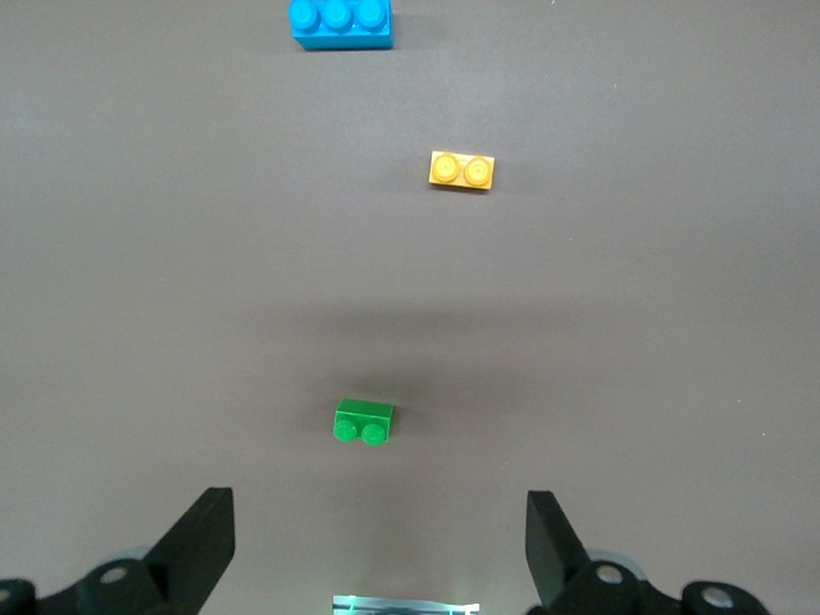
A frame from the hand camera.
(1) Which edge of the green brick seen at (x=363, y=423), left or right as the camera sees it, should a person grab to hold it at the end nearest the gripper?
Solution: Right
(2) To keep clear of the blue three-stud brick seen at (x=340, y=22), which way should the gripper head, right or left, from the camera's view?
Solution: Right
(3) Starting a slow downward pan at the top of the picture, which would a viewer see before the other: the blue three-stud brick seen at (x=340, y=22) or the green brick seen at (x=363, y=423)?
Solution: The blue three-stud brick
